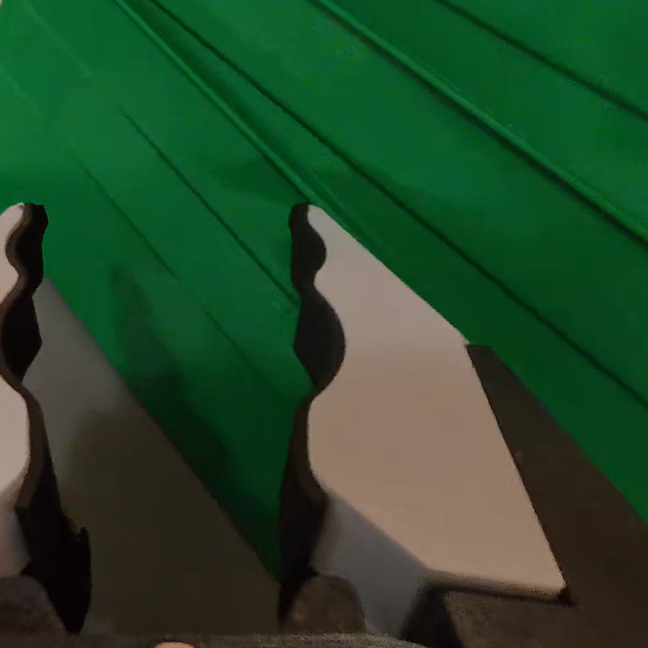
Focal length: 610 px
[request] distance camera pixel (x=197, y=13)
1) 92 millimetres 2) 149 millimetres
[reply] 2)
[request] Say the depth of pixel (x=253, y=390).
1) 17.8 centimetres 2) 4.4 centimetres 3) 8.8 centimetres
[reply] 1)
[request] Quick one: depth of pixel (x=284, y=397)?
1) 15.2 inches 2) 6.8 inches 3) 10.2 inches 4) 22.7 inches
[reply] 2)
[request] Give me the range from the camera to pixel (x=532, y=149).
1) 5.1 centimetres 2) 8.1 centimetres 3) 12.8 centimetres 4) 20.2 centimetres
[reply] 3)
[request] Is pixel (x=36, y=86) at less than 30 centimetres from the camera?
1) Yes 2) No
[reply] 1)
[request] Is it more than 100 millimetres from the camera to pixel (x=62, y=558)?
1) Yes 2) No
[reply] 1)
